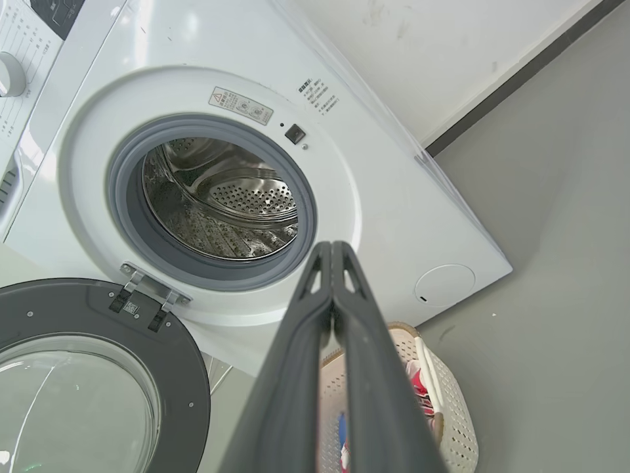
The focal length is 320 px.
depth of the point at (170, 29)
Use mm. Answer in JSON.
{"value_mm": 372}
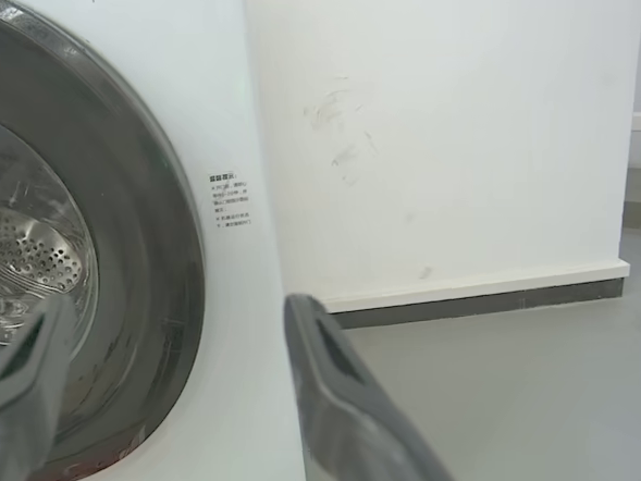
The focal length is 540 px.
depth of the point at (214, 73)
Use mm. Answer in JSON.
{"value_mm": 410}
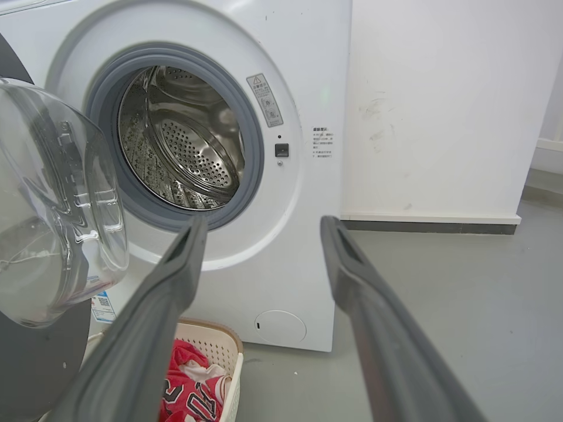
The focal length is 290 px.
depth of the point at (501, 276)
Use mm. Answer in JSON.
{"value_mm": 896}
